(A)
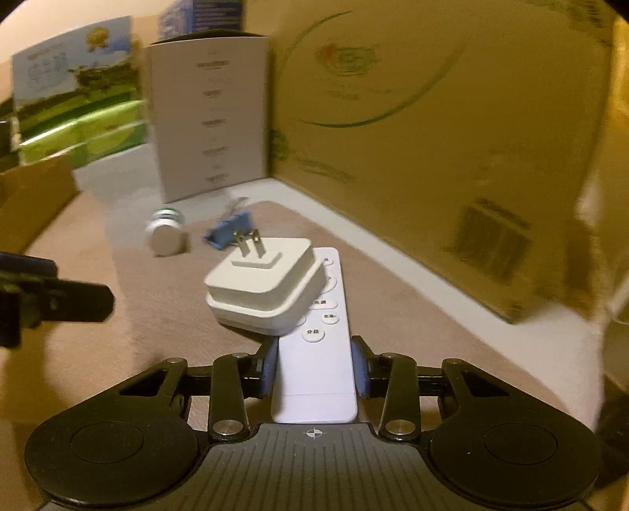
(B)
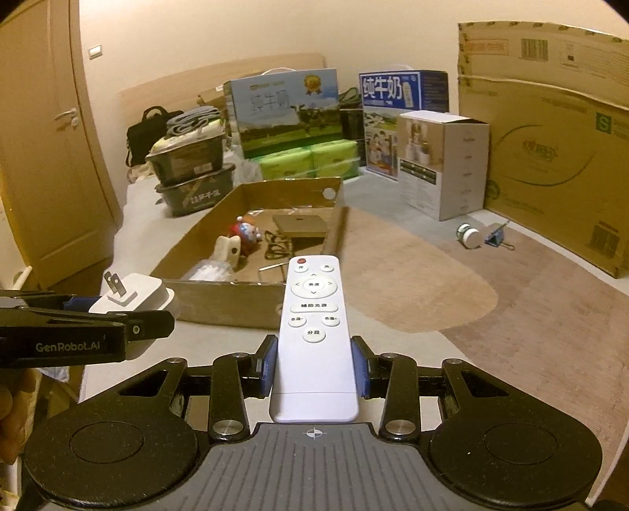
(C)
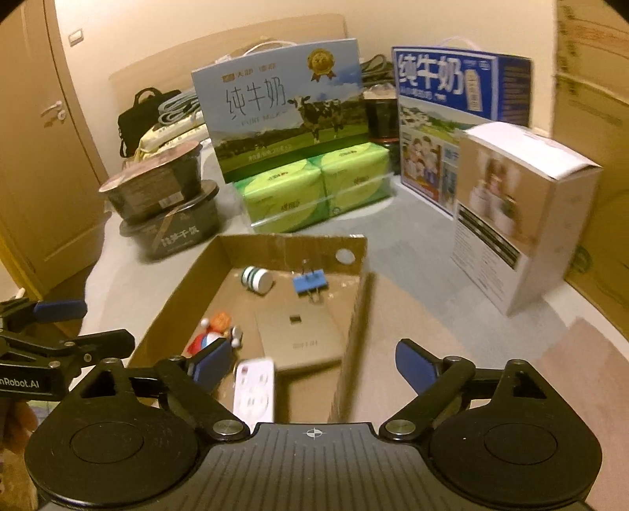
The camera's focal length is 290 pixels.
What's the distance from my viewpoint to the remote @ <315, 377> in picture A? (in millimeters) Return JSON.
{"value_mm": 118}
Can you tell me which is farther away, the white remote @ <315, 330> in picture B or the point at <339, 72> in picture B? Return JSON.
{"value": "point at <339, 72> in picture B"}
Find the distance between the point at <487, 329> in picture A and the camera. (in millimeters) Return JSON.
{"value_mm": 186}
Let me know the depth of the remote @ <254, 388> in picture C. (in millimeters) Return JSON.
{"value_mm": 237}
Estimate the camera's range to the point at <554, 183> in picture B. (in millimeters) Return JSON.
{"value_mm": 354}
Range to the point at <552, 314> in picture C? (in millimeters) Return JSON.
{"value_mm": 275}
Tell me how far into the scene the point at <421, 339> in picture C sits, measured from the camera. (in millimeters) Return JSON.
{"value_mm": 298}
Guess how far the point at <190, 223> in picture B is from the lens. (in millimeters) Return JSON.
{"value_mm": 610}
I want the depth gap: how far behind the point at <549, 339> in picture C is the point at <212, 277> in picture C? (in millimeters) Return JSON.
{"value_mm": 136}
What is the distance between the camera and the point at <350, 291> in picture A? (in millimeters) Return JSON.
{"value_mm": 210}
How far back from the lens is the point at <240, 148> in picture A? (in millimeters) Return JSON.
{"value_mm": 309}
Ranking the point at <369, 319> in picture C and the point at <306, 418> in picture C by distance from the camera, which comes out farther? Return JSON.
{"value": "point at <369, 319> in picture C"}
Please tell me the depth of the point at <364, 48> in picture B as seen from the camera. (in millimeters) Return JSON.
{"value_mm": 1332}
